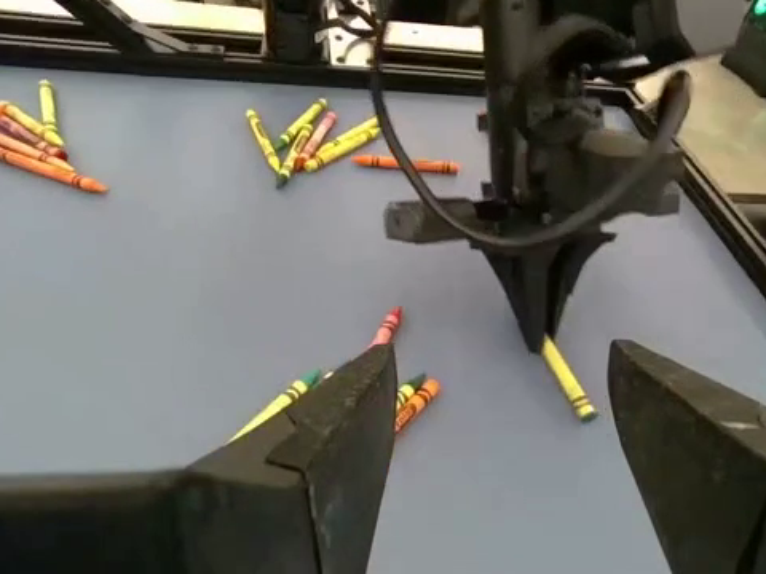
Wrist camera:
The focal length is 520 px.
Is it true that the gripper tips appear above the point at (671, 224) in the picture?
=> no
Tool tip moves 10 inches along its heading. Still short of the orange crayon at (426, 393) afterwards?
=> no
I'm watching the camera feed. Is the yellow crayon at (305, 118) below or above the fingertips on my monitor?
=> above
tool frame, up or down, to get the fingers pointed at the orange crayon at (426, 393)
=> down
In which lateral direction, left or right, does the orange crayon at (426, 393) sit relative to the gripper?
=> left
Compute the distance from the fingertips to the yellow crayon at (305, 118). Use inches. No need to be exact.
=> approx. 16 inches
